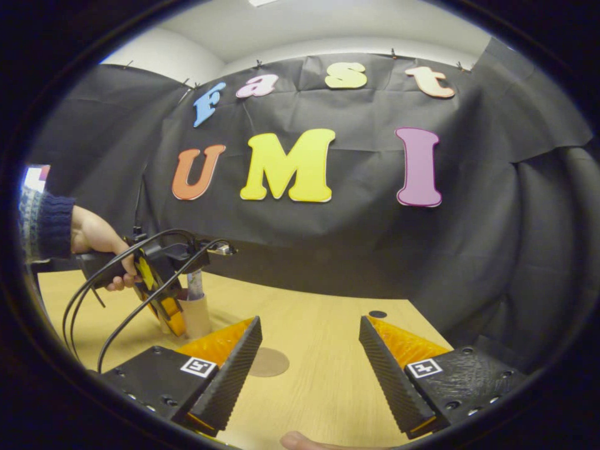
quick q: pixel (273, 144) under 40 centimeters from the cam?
no
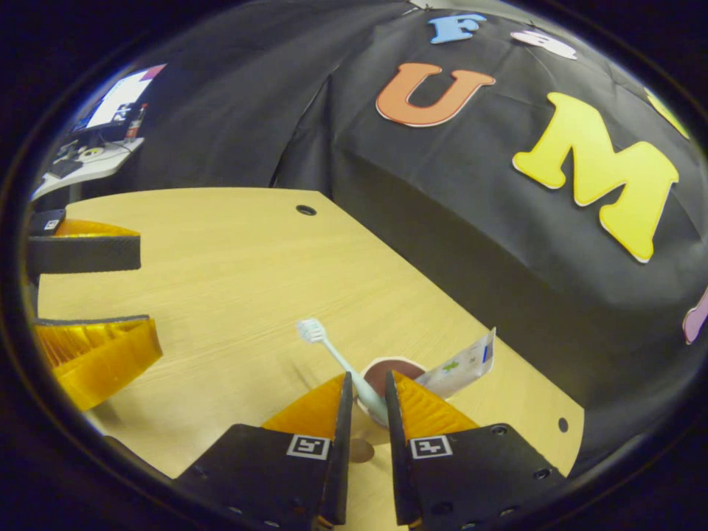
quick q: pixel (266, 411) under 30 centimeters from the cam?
yes
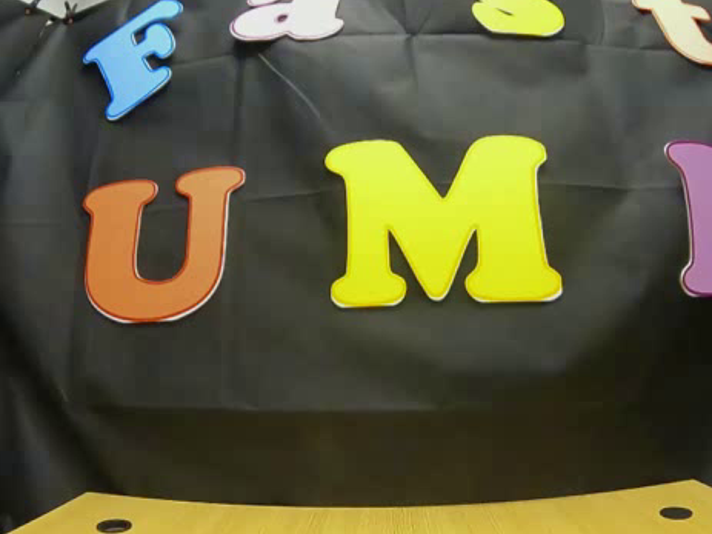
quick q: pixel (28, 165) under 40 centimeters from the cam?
no
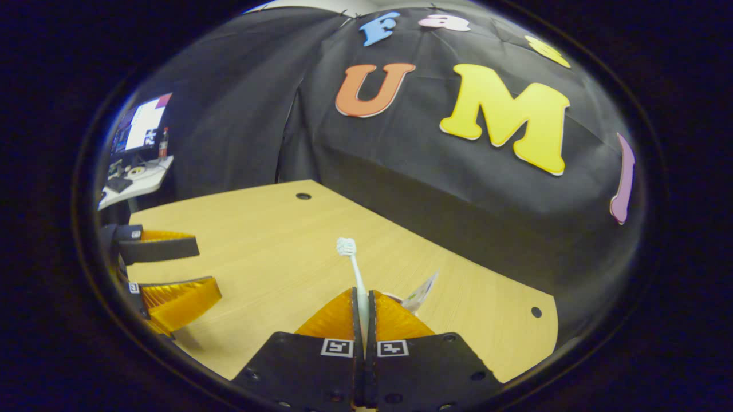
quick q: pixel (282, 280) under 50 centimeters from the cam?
yes
